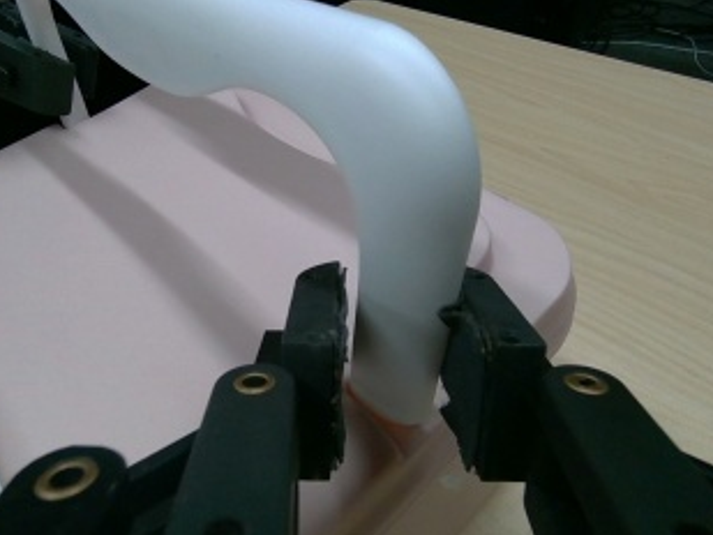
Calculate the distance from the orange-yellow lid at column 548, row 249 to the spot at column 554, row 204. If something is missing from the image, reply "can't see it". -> can't see it
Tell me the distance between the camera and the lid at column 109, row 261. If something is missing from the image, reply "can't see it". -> 165 millimeters.
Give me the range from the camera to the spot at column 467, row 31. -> It's roughly 570 millimeters from the lens.
